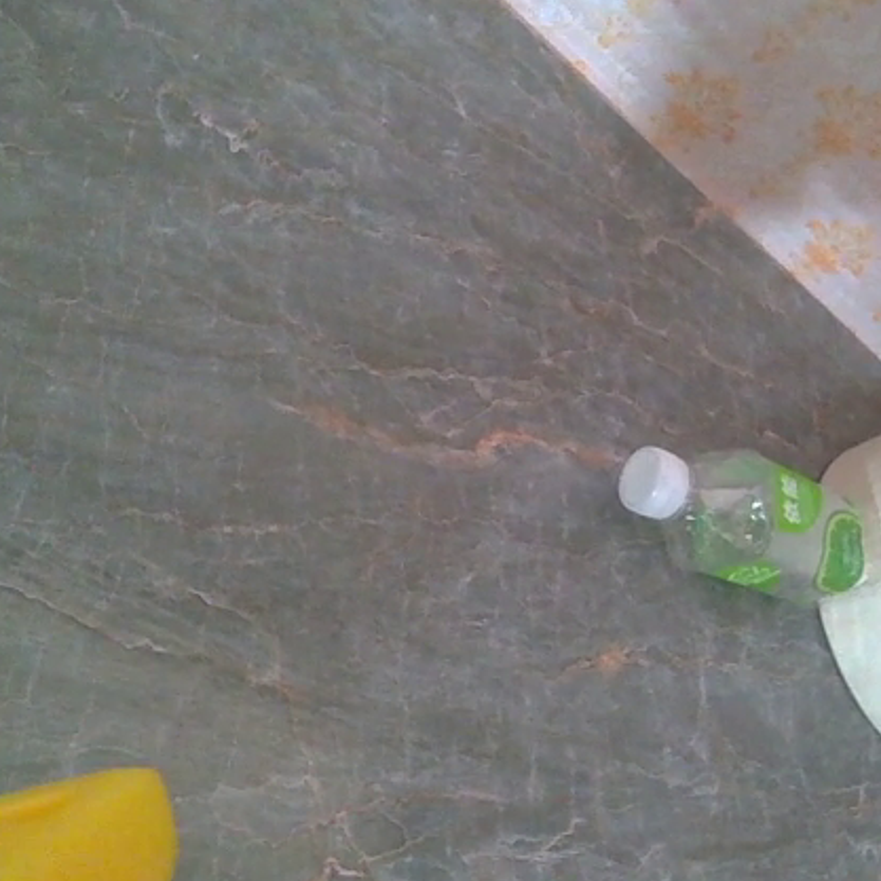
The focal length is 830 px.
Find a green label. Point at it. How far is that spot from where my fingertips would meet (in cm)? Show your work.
Where the fingertips would meet: pixel (577, 791), depth ≈ 9.4 cm
Green label: pixel (841, 556), depth ≈ 42.9 cm
Ahead = object depth − fingertip depth = 42.9 − 9.4 = 33.5 cm
Right of the fingertips ≈ 14.1 cm
Down from the fingertips ≈ 0.3 cm
Total distance = √(ahead² + right² + down²) = √(33.5² + 14.1² + 0.3²) = 36.3 cm
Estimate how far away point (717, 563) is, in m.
0.417
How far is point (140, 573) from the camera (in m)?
0.267
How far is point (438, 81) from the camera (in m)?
0.430
